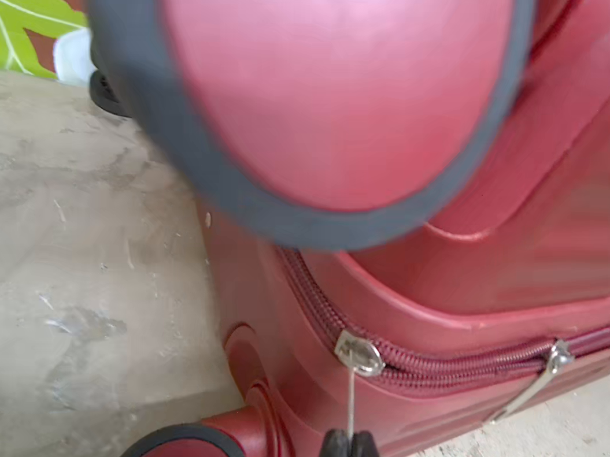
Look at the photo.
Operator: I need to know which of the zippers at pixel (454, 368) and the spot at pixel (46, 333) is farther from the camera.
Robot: The spot at pixel (46, 333)
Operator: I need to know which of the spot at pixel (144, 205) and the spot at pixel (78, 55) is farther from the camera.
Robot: The spot at pixel (78, 55)
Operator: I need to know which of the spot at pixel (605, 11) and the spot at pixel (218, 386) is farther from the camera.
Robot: The spot at pixel (218, 386)
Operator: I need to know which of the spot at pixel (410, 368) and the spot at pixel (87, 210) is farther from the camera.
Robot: The spot at pixel (87, 210)
